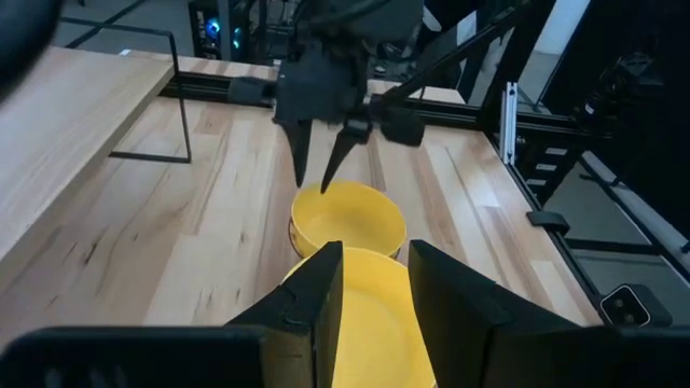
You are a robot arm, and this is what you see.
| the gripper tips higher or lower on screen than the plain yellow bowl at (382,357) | higher |
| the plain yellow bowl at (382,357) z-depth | 26.3 cm |
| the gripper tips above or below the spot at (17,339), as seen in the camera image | above |
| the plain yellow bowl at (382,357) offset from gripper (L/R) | 1.6 cm to the right |
